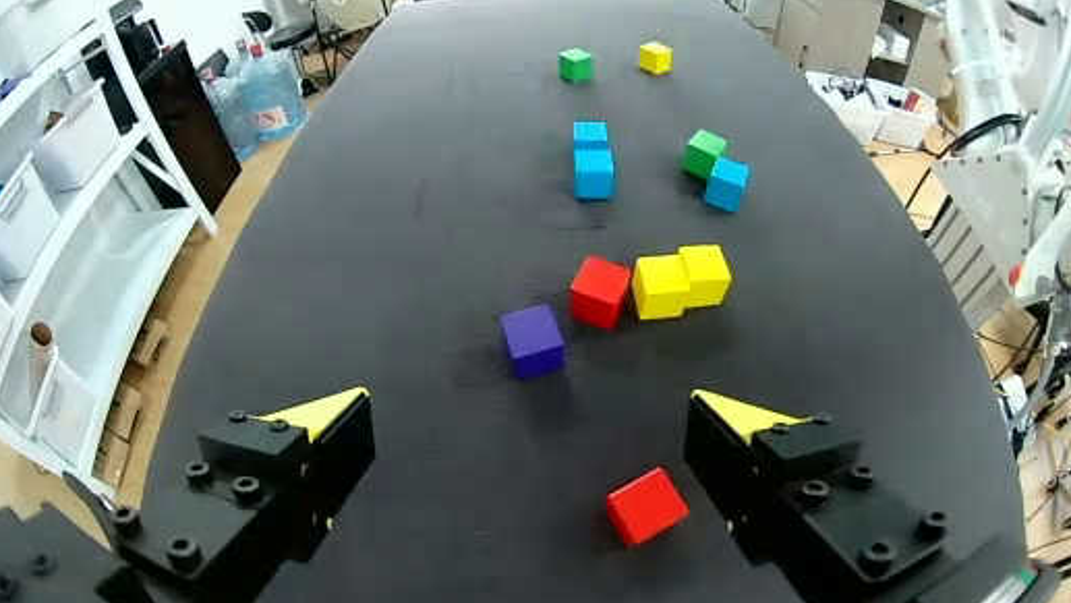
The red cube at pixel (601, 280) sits 270 millimetres from the camera.
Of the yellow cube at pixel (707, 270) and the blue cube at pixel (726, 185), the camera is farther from the blue cube.
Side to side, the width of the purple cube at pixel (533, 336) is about 31 millimetres.
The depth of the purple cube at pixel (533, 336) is 246 millimetres.
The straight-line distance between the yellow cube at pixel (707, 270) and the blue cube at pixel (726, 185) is 98 millimetres.
